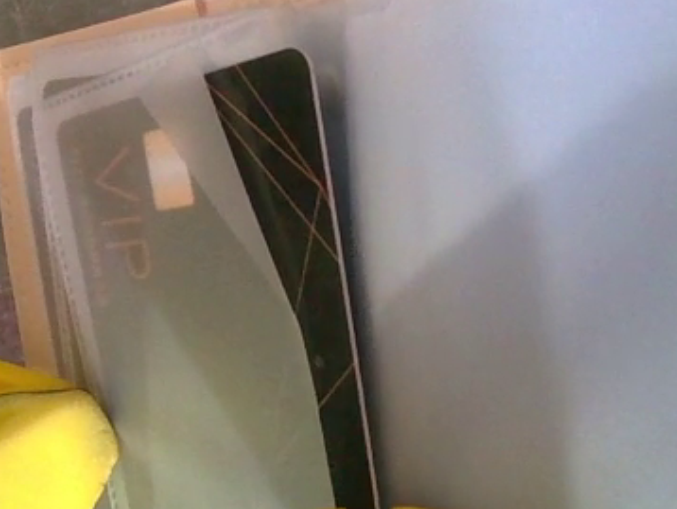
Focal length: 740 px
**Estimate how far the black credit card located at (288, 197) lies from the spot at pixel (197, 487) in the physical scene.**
2.0 inches

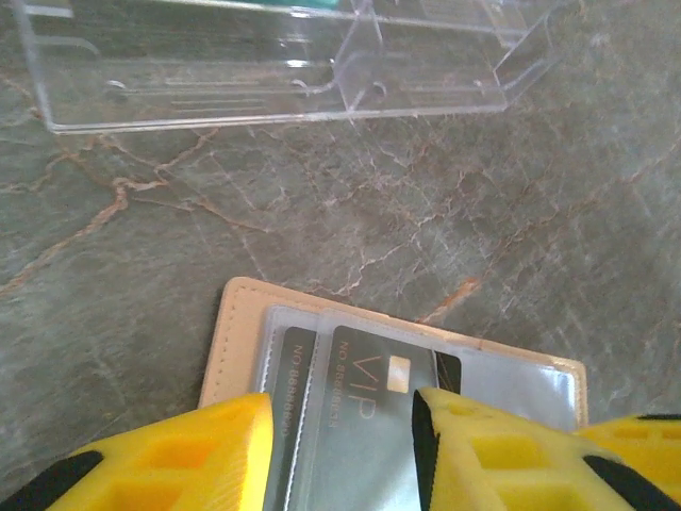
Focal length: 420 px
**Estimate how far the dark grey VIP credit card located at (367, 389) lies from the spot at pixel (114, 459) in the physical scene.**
3.2 inches

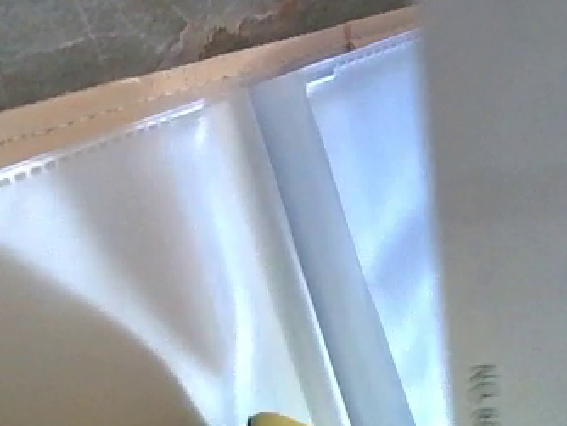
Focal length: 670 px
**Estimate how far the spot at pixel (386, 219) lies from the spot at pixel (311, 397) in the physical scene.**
1.3 inches

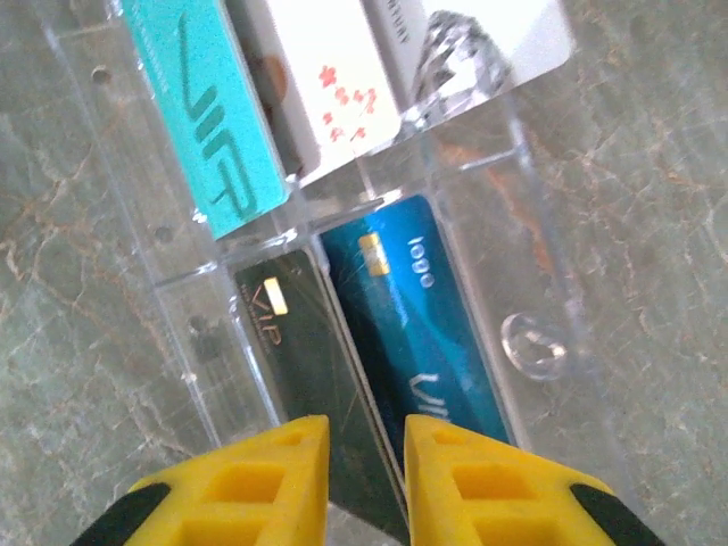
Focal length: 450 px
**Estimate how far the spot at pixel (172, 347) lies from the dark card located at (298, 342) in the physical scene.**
2.8 inches

